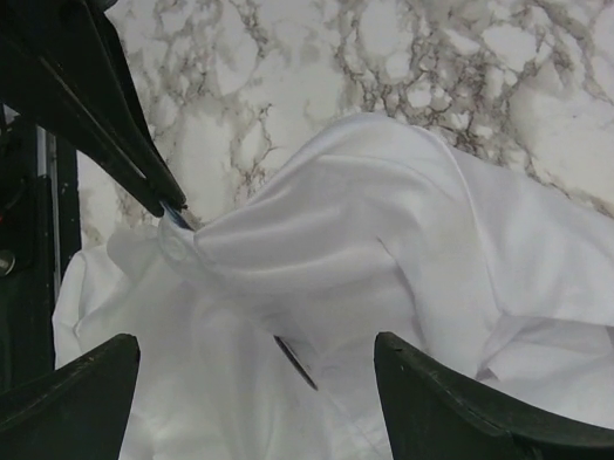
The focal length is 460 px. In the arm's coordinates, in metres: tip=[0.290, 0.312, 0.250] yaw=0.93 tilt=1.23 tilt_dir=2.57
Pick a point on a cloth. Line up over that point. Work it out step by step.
Cloth: at (384, 231)
Going straight down, the gripper lands at: (317, 403)
Error right in the image ≈ 0.051 m
Error up in the image ≈ 0.078 m
Image right, in the arm's axes = (cos(yaw), sin(yaw)) = (cos(0.93), sin(0.93)) = (0.598, 0.802)
Image up, in the arm's axes = (-sin(yaw), cos(yaw)) = (-0.802, 0.598)
Move = error right × image right + error up × image up = 0.051 × (0.598, 0.802) + 0.078 × (-0.802, 0.598) = (-0.032, 0.088) m
Goal = tip + move = (0.290, 0.312) + (-0.032, 0.088) = (0.258, 0.400) m
Length of the move = √((-0.032)² + 0.088²) = 0.094 m
Lined up before moving (within 0.02 m)? 0.094 ≥ 0.02, so no
